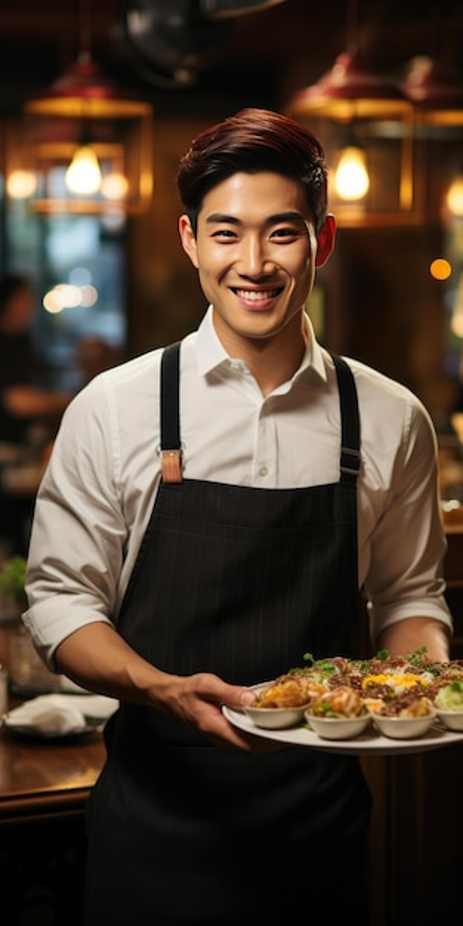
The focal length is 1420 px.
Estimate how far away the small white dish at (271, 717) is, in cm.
197.2
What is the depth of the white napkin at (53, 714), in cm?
304.9
